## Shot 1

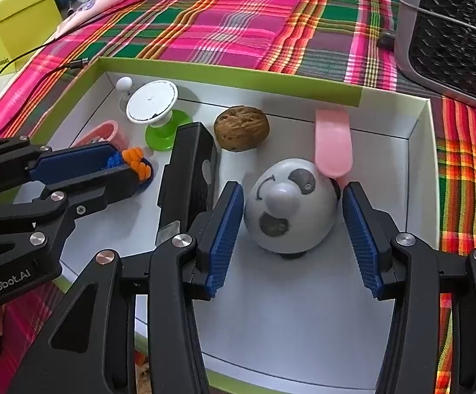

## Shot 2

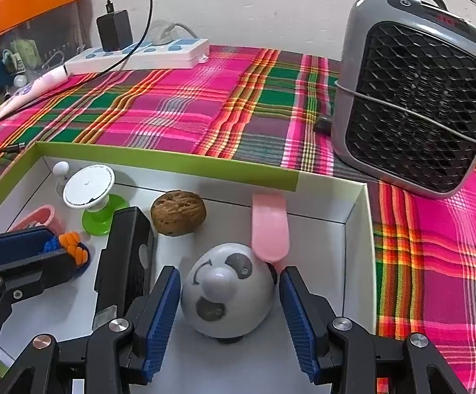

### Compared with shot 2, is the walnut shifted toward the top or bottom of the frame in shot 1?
Top

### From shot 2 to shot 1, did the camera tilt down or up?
Down

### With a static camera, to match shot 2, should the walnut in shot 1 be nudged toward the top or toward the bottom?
Toward the bottom

